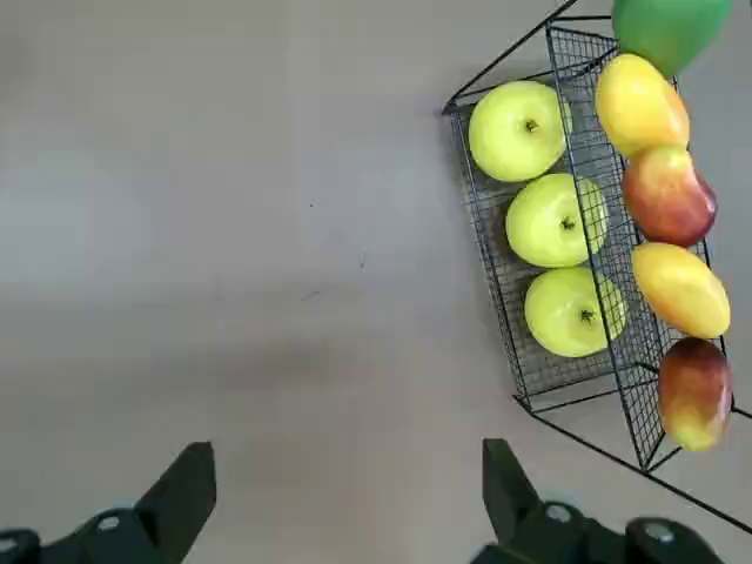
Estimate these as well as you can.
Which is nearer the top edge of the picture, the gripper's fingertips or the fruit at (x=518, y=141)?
the fruit at (x=518, y=141)
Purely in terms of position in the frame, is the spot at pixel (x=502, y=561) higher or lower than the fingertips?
lower
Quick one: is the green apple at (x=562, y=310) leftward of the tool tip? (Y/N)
N
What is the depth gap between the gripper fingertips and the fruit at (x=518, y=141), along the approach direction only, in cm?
35.9 centimetres
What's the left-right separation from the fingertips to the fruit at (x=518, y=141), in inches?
6.3 inches right
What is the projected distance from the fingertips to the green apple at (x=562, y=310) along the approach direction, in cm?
36.9 centimetres
